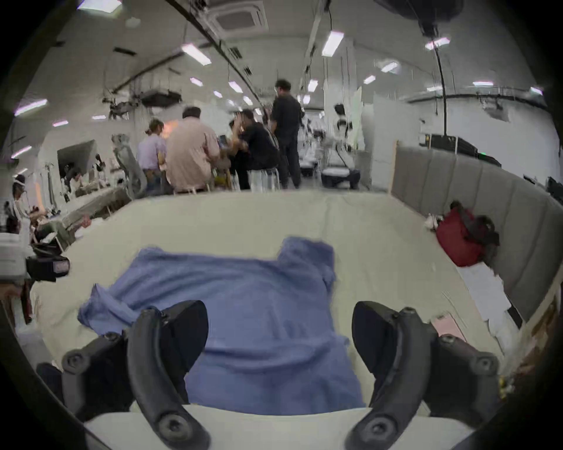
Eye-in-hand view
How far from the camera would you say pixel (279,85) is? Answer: 1789 mm
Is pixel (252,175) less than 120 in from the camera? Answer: yes
